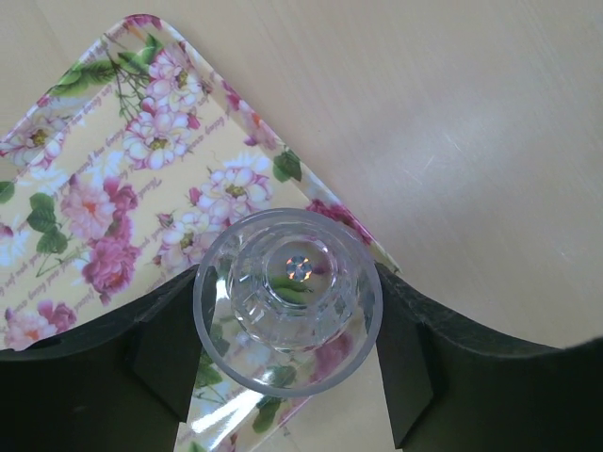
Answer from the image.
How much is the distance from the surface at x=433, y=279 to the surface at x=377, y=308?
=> 92 mm
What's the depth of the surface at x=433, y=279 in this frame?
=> 201 mm
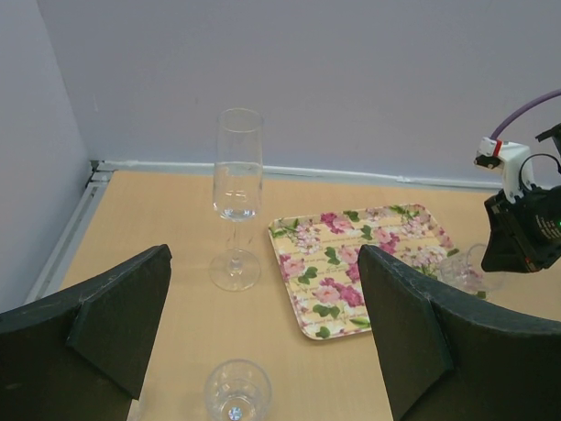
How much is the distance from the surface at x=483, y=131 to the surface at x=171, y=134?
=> 588 mm
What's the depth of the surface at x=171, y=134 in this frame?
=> 665 mm
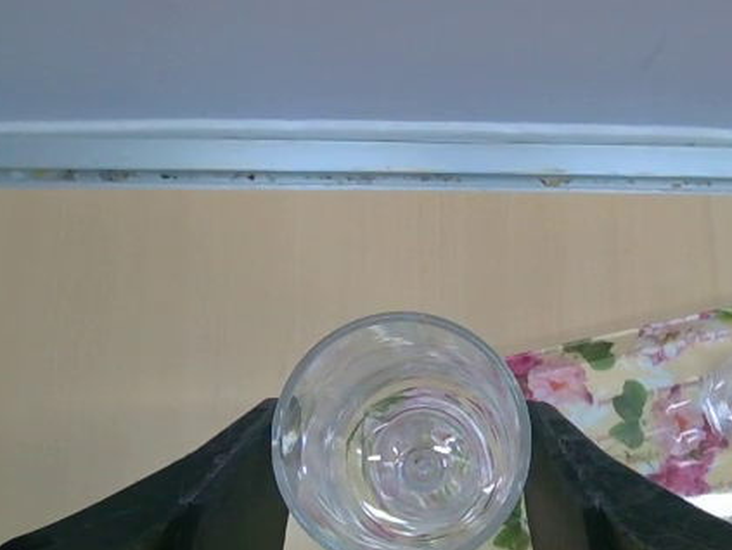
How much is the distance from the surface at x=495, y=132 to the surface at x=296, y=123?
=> 121 mm
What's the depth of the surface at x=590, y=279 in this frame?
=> 378 mm
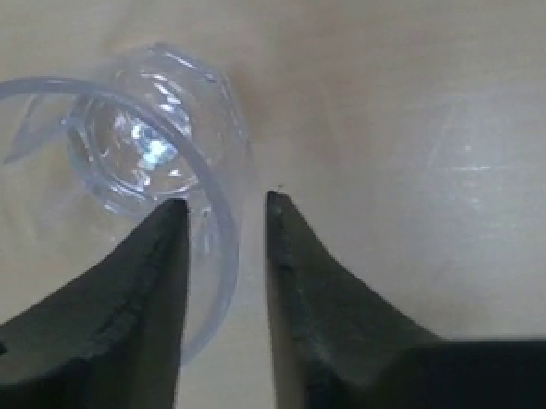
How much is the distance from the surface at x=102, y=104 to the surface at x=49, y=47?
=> 21 mm
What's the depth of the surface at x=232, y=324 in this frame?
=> 222 mm
